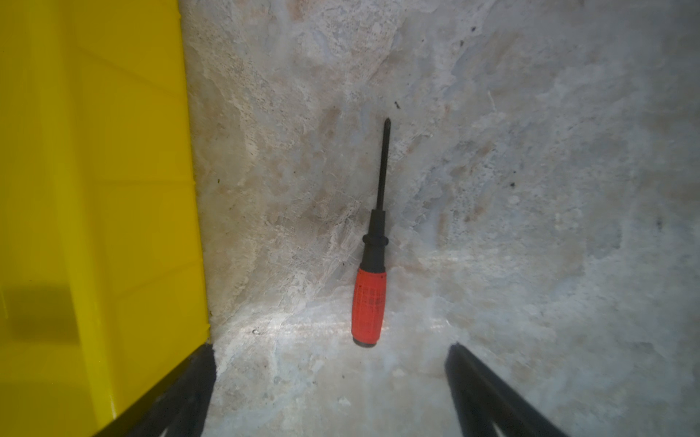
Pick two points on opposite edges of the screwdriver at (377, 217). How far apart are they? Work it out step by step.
Physical size ≈ 12.4 cm
Edges: (364, 347), (388, 118)
Size in pixels = √((388 - 364)² + (347 - 118)²) = 230 px
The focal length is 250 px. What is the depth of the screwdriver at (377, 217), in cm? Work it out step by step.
Depth = focal length · physical size / size in pixels = 250 · 12.4 / 230 = 13.5 cm
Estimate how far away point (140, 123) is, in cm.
11.3
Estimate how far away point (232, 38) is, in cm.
14.4
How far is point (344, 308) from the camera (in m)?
0.158
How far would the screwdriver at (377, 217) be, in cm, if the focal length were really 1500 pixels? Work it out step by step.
Depth = focal length · physical size / size in pixels = 1500 · 12.4 / 230 = 80.9 cm
